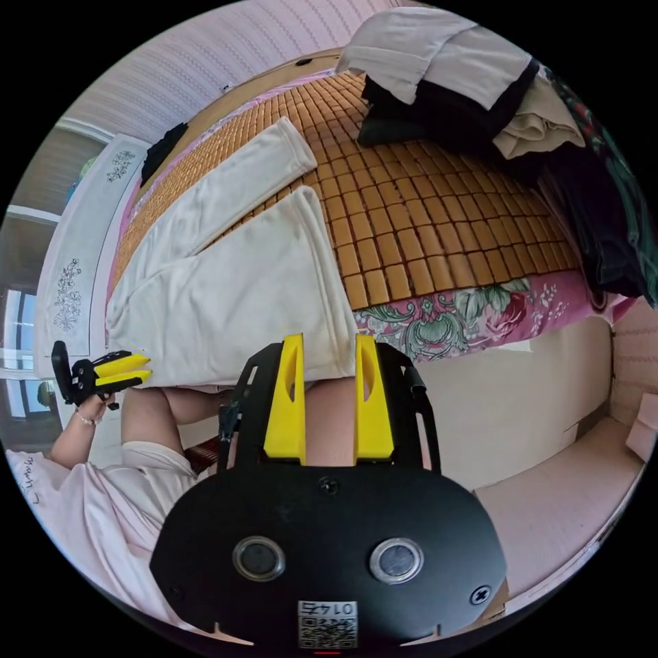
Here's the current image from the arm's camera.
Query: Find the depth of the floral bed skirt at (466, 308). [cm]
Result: around 17.2 centimeters
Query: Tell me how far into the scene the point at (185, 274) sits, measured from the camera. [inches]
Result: around 11.5 inches
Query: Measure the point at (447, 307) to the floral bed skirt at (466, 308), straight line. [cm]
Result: around 2.1 centimeters
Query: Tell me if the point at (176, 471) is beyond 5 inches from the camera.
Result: yes
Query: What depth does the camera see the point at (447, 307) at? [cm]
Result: around 17.9 centimeters
